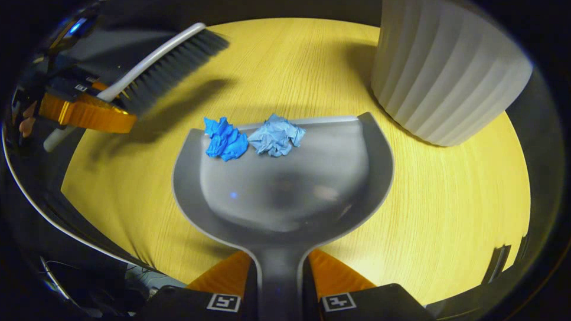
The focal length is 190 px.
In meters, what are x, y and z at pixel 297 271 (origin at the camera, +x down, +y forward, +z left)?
(0.074, 0.094, -0.008)

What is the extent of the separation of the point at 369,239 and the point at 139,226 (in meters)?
0.253

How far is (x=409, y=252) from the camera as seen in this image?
0.426 ft

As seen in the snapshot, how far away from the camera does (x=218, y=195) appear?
0.163 metres

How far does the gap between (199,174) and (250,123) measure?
0.276 feet

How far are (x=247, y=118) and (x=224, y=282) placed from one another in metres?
0.183

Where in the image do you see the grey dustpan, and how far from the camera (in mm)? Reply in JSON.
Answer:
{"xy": [284, 196], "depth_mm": 160}

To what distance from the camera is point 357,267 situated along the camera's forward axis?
0.434ft

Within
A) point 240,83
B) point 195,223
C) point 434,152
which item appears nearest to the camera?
point 195,223

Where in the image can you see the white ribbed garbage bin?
[440,78]

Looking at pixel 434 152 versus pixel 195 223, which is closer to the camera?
pixel 195 223

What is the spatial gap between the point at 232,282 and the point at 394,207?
0.152m

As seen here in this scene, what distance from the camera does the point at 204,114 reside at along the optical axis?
0.220 m

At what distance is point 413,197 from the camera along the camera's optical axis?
0.502ft

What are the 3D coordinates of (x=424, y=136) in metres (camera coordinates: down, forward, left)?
(-0.032, 0.167, -0.154)

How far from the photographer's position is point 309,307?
61mm

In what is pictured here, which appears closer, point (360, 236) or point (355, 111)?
point (360, 236)

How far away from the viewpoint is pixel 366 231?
0.480ft

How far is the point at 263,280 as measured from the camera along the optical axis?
87 millimetres
